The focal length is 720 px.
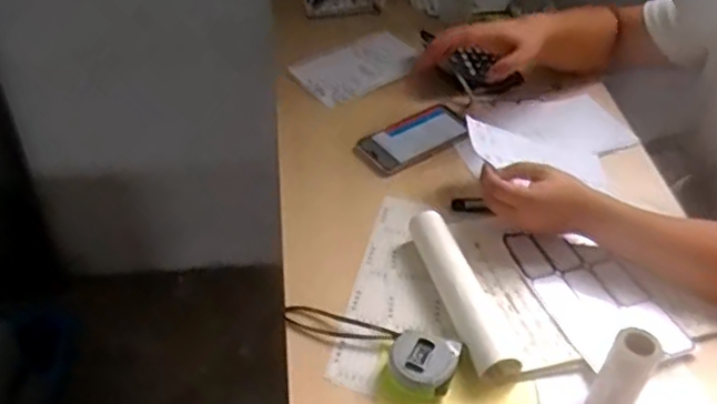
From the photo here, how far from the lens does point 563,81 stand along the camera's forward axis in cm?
111.1

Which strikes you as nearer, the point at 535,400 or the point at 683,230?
the point at 535,400

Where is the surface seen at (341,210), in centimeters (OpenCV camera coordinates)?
(-2.3, 1.0, 92.1)

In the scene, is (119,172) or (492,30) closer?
(492,30)

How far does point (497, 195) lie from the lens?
2.704ft

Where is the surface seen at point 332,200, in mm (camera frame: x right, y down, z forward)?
(-34, -2, 919)

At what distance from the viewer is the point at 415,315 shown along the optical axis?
2.589 feet

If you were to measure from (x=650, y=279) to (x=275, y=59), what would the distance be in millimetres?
709

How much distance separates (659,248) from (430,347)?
288mm

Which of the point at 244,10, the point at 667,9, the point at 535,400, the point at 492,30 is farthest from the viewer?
the point at 244,10

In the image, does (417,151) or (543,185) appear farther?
(417,151)

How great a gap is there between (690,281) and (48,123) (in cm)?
119.4

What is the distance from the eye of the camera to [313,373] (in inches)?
28.26

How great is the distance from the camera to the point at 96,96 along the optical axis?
4.794ft

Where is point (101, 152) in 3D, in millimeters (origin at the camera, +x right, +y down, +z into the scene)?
(-553, -106, 1512)

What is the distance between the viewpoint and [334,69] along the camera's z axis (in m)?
1.073

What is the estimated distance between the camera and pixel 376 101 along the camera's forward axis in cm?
100.2

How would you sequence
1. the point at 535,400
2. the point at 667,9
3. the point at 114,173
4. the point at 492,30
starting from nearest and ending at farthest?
the point at 535,400 < the point at 492,30 < the point at 667,9 < the point at 114,173

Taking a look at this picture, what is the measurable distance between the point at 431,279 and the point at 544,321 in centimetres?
12.4

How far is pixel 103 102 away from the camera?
1470 millimetres

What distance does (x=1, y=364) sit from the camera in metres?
1.211

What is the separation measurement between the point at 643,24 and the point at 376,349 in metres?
0.663

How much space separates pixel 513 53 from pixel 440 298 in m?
0.330
